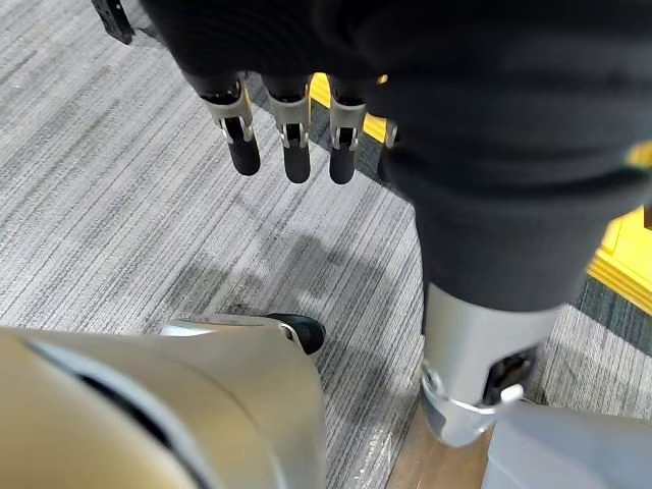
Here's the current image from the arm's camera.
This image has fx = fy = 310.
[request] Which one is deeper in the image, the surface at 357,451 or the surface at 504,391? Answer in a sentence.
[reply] Of the surface at 504,391 and the surface at 357,451, the camera is farther from the surface at 357,451.
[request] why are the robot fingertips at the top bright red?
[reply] they aren't red, those fingertips are black.
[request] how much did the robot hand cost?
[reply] can't tell from the photo
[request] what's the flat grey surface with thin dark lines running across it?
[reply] a striped carpet floor
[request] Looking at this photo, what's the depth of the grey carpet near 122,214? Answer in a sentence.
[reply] Seen from the camera, the grey carpet near 122,214 lies at a depth of 51.4 cm.
